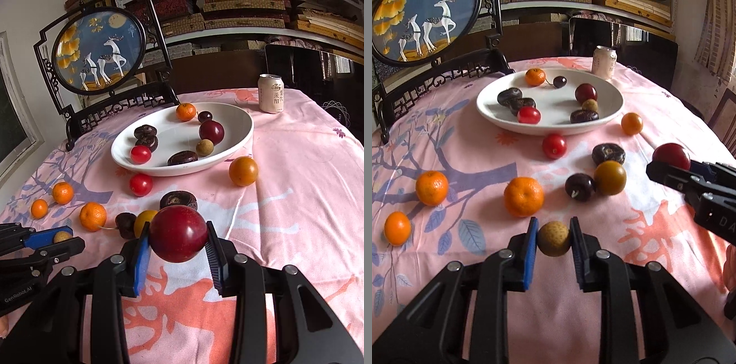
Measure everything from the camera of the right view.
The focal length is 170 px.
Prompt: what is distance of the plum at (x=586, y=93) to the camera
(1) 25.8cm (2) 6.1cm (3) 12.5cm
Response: 1

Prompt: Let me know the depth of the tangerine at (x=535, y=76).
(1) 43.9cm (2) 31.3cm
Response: 2

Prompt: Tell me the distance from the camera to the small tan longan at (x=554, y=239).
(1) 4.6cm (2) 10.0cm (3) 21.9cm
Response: 2

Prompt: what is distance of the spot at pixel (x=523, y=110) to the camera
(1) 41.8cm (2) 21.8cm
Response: 2

